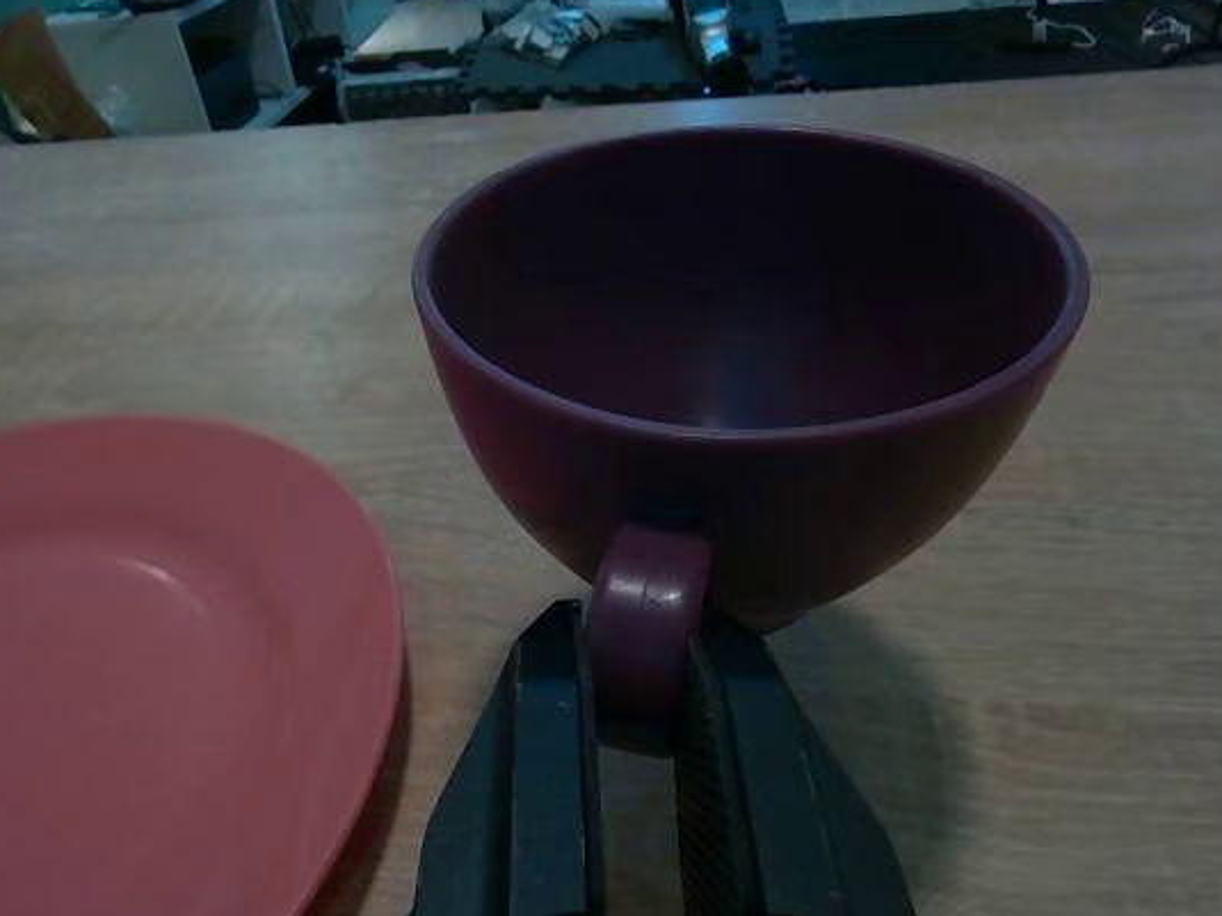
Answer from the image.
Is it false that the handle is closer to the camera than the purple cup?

no

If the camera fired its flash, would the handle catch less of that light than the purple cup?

no

